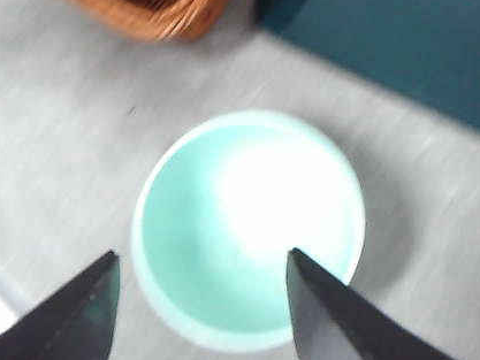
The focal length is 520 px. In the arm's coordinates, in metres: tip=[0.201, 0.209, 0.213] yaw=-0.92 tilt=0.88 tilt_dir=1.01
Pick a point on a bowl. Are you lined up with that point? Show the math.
Bowl: at (253, 186)
Going straight down, the gripper lands at: (336, 332)
Gap right in the picture ≈ -0.041 m
Gap up in the picture ≈ 0.087 m
Picture right, in the arm's axes = (cos(yaw), sin(yaw)) = (cos(-0.92), sin(-0.92)) = (0.606, -0.796)
Picture up, in the arm's axes = (-sin(yaw), cos(yaw)) = (0.796, 0.606)
Move = gap right * picture right + gap up * picture up = -0.041 * (0.606, -0.796) + 0.087 * (0.796, 0.606) = (0.044, 0.085) m
Goal = tip + move = (0.201, 0.209) + (0.044, 0.085) = (0.245, 0.294) m
Length of the move = sqrt(0.044^2 + 0.085^2) = 0.096 m
Lined up (within 0.02 m)? 0.096 >= 0.02, so no
